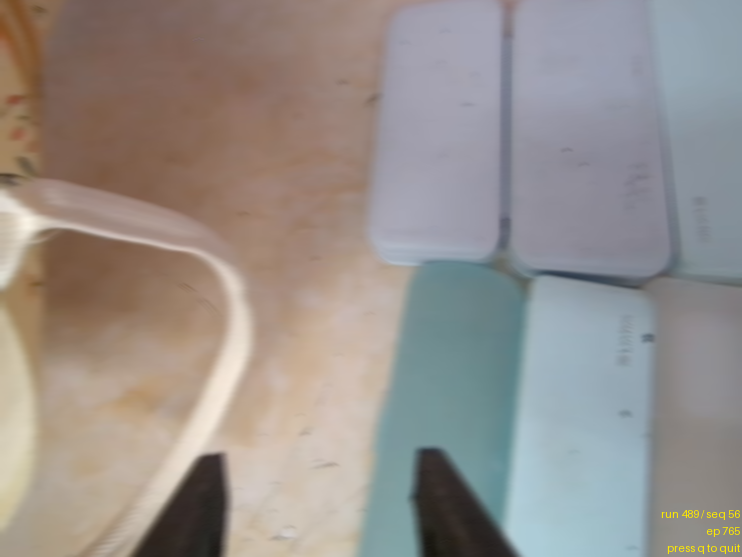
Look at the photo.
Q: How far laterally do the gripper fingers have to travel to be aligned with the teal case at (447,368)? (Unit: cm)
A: right: 8.2 centimeters
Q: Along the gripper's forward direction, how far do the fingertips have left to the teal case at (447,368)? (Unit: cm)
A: 15.6 centimeters
